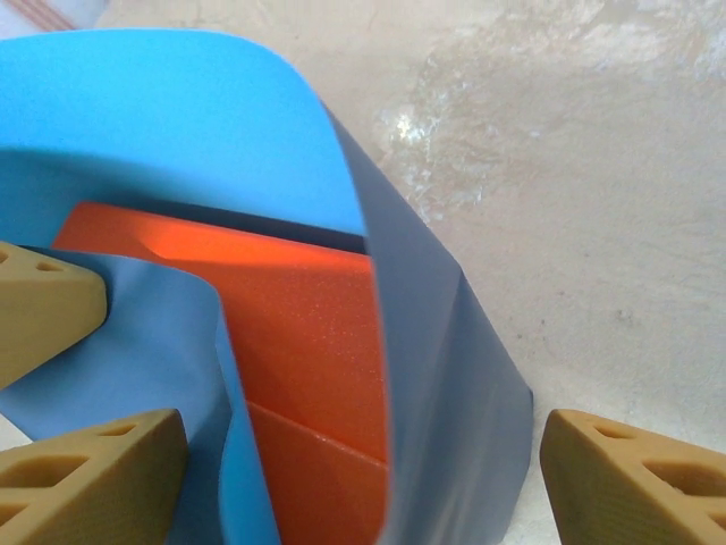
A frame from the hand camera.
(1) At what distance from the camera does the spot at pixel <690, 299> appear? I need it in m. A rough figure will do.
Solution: 0.20
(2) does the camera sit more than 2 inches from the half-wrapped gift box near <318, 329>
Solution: yes
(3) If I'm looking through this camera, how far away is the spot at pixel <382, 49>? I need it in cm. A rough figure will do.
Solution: 33
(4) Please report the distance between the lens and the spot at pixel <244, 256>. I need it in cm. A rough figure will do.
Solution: 12
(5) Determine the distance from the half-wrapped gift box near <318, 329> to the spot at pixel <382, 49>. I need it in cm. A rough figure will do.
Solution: 29
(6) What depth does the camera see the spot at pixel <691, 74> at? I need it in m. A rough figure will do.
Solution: 0.23
